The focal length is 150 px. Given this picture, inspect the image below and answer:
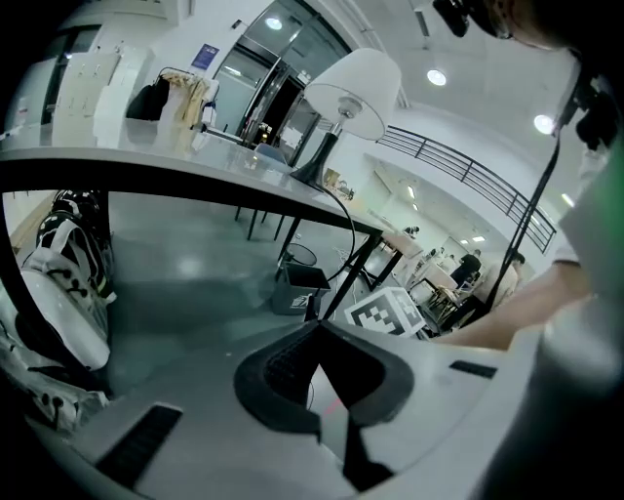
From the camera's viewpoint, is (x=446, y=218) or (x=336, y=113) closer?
(x=336, y=113)

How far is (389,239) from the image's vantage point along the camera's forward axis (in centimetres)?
139.6

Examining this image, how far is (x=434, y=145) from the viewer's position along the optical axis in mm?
3136

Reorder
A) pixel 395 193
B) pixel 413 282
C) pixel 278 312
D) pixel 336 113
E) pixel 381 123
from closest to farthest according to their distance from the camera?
pixel 381 123 < pixel 336 113 < pixel 278 312 < pixel 413 282 < pixel 395 193

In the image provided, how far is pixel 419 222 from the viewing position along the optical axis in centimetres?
437.2

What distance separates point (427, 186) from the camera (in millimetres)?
3605

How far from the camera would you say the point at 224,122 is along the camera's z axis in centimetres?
208.2

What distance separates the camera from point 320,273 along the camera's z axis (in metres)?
0.910

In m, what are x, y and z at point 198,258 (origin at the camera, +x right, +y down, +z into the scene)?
(-0.774, 0.061, 0.839)

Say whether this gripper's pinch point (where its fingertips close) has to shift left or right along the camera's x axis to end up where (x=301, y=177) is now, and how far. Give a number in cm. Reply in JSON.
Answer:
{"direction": "left", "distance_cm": 3.7}

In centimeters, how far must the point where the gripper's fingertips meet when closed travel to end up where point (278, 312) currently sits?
79.2

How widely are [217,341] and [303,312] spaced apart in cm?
50.8

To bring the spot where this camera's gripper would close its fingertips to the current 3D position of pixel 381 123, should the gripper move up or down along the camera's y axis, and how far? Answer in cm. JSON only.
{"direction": "up", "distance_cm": 32.6}

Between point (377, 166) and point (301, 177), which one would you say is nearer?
point (301, 177)

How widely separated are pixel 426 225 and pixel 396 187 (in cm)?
173.8

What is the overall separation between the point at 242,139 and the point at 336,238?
9.192 feet

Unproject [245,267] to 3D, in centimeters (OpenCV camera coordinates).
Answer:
(-50.3, 13.0, 101.2)

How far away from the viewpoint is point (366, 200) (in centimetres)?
546.6

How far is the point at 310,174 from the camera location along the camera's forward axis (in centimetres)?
32.1

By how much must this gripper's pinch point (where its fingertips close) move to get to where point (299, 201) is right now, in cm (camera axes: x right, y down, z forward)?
(-2.7, -11.4, 7.2)

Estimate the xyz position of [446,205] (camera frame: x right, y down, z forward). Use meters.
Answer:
(3.911, -1.299, 3.467)

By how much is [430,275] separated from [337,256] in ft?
6.185

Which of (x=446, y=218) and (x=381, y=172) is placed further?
(x=381, y=172)

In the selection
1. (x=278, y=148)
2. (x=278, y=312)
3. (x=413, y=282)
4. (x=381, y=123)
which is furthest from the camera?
(x=278, y=148)

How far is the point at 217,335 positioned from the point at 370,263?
2.398 m

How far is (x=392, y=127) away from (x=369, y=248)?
5.676 metres

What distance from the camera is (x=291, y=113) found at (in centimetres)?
274.4
